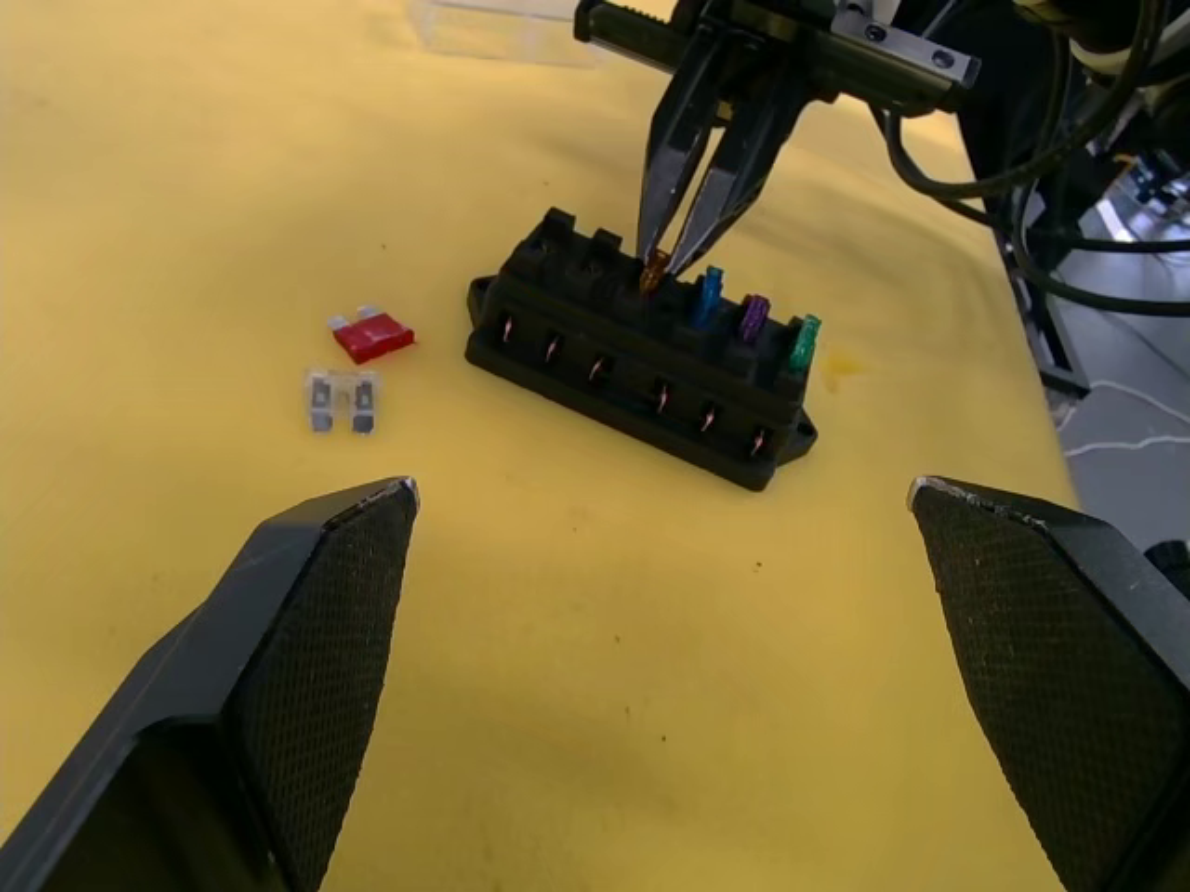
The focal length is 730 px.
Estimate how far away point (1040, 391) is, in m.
0.292
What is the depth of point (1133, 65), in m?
0.249
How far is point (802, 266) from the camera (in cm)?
30.3
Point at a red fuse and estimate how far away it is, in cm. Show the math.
Position in the image: (374, 335)
Edge pixels: (340, 343), (396, 322)
Span in the image = sqrt((396 - 340)^2 + (343 - 322)^2) = 60 px
Real span ≈ 1.7 cm
Depth = focal length * real span / span in the image = 730 * 1.7 / 60 = 20.7 cm
